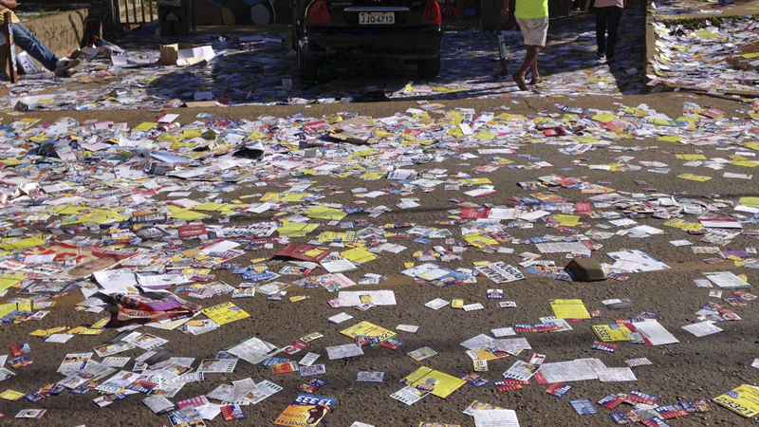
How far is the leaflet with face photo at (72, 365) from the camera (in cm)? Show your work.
Edges: (58, 367), (91, 356)
Physical size ~ 16.4 cm
Apparent size = sqrt((91 - 58)**2 + (367 - 356)**2) = 35 px
Focal length ~ 800 px
Depth = focal length * physical size / apparent size = 800 * 16.4 / 35 = 374.9 cm
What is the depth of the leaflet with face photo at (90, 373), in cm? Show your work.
Edges: (60, 385), (106, 365)
Physical size ~ 22.5 cm
Apparent size = sqrt((106 - 60)**2 + (385 - 365)**2) = 50 px
Depth = focal length * physical size / apparent size = 800 * 22.5 / 50 = 360.0 cm
